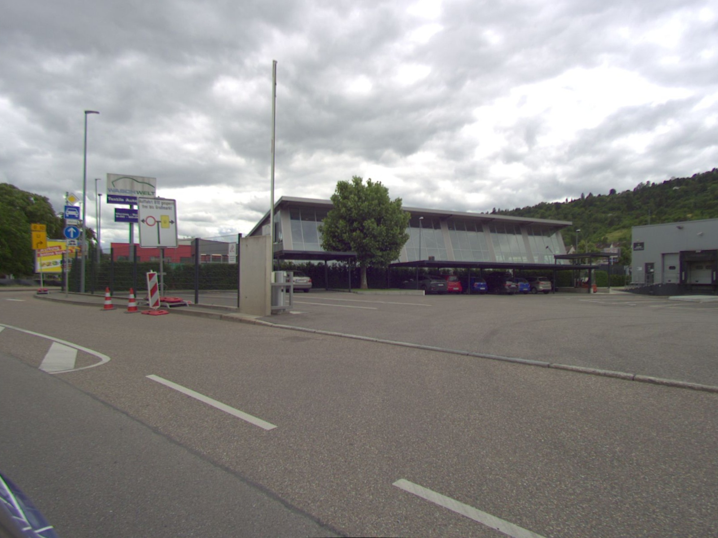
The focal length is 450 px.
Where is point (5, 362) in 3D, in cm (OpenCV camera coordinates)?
(-594, 152, 758)

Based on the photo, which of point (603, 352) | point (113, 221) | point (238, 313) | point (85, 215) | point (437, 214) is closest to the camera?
point (603, 352)

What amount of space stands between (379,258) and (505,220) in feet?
122

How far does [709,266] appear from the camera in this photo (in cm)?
4227

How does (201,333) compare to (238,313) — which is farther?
(238,313)

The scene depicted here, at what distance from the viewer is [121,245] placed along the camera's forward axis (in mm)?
74544

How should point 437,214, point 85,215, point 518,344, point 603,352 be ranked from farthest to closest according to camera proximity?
1. point 437,214
2. point 85,215
3. point 518,344
4. point 603,352

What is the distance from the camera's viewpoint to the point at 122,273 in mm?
28207

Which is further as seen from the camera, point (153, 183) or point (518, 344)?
point (153, 183)

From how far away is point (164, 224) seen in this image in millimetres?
15001

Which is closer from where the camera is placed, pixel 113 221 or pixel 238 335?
pixel 238 335

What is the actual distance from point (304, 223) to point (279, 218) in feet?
9.73

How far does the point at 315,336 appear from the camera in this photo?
9529 mm

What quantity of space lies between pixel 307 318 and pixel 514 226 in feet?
201

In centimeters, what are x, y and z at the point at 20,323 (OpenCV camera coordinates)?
(-947, 150, 1262)

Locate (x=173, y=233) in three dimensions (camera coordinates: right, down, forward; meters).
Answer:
(-6.28, -1.17, 15.20)

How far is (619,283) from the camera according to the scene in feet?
173

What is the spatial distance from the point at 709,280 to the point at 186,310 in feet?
157

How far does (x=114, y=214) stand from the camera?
133 ft

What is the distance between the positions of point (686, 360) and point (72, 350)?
33.6ft

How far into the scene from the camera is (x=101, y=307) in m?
16.3

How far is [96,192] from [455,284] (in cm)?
3749

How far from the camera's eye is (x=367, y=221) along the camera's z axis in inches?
1293
